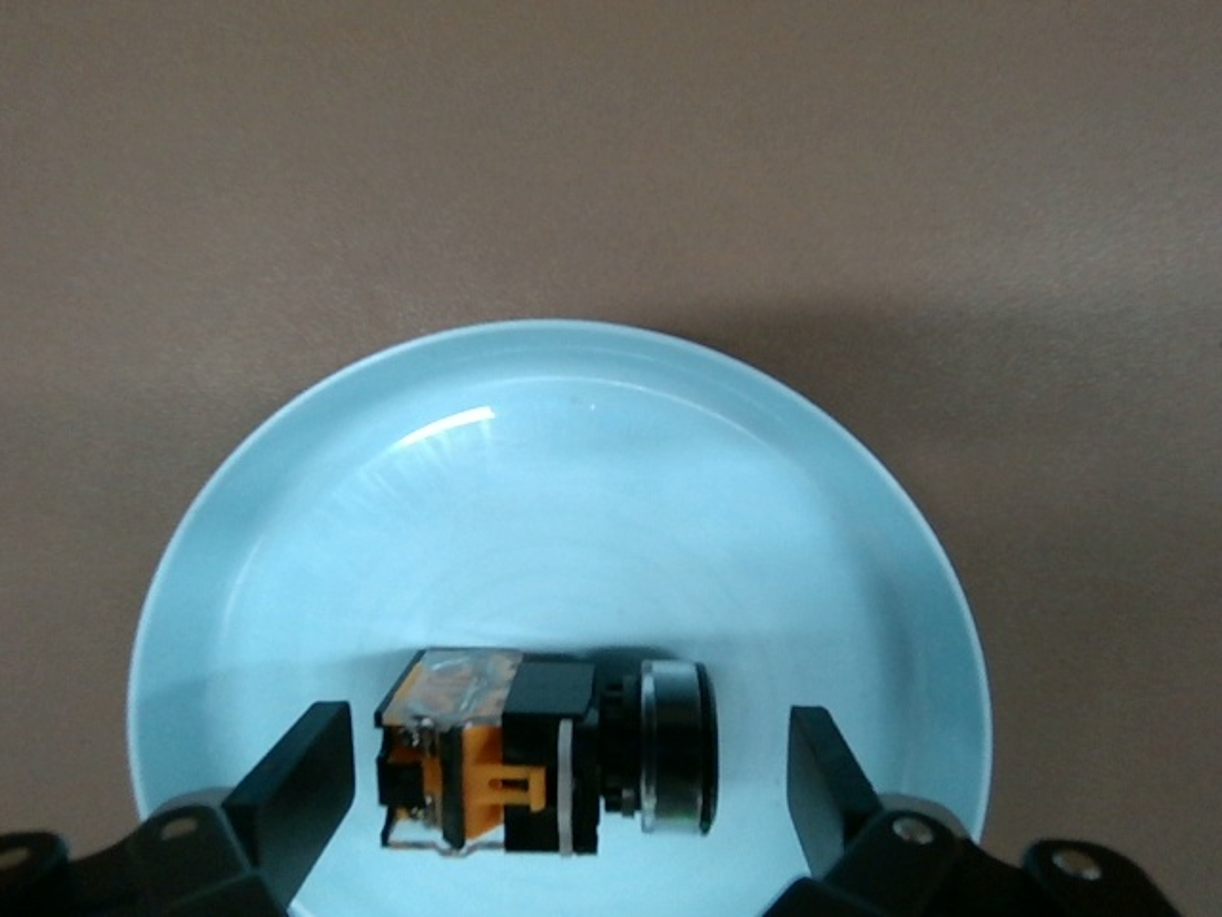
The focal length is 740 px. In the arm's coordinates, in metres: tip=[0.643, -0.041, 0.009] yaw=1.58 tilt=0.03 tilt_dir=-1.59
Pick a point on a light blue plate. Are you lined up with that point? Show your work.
Light blue plate: pixel (537, 486)
Where the gripper would land: (570, 746)
Offset right in the picture ≈ -0.006 m
Offset up in the picture ≈ 0.058 m
Picture right, in the arm's axes = (cos(yaw), sin(yaw)) = (cos(1.58), sin(1.58)) = (-0.009, 1.000)
Picture up, in the arm's axes = (-sin(yaw), cos(yaw)) = (-1.000, -0.009)
Move = offset right · picture right + offset up · picture up = -0.006 · (-0.009, 1.000) + 0.058 · (-1.000, -0.009) = (-0.058, -0.007) m
Goal = tip + move = (0.643, -0.041) + (-0.058, -0.007) = (0.585, -0.048) m
Length of the move = √((-0.058)² + (-0.007)²) = 0.058 m
Lined up (within 0.02 m)? 0.058 ≥ 0.02, so no
